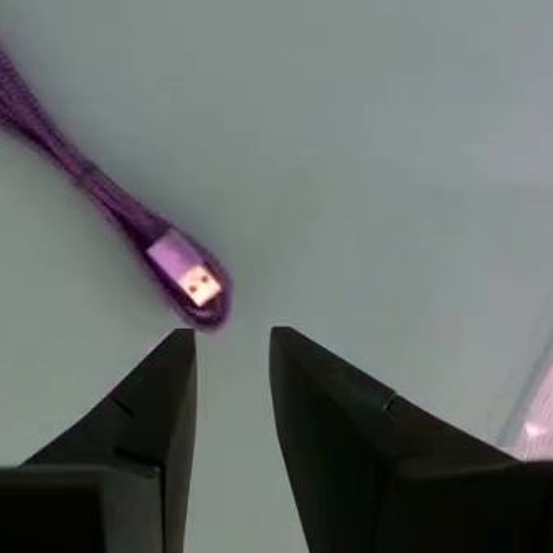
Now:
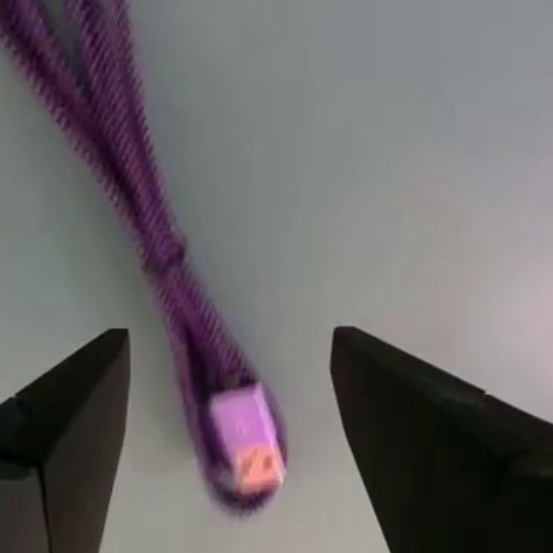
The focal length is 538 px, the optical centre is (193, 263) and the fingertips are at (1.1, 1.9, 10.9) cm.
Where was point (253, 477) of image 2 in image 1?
[200, 291]
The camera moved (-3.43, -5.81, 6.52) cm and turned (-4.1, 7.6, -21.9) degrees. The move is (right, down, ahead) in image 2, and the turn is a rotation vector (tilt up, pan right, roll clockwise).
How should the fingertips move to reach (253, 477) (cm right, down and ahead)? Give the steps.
In image 1: (200, 291)
Lens distortion: small
With the camera's turn undone = (200, 291) rotated by (4.1, -7.6, 21.9) degrees = (126, 240)
Shift in y = 240 − 477 = -237 px
Pixels from centre = 240 − 263 = -23 px
Depth = (focal length × move down − pixels from centre × move ahead) / shift = (538 × (-5.81) − (-23) × 6.52) / (-237) = (-3125.78 − (-149.96)) / (-237) = -2975.82 / (-237) = 12.6 cm
Right of the camera = (x − centre x) × depth / focal length = (253 − 193) × 12.6 / 538 = 1.4 cm
Down from the camera = (y − centre y) × depth / focal length = (477 − 263) × 12.6 / 538 = 5.0 cm
Offset = (right, down, depth) − fingertips = (1.4, 5.0, 12.6) − (1.1, 1.9, 10.9) = (0.3, 3.1, 1.7) cm
Is that point where the fingertips would close? no
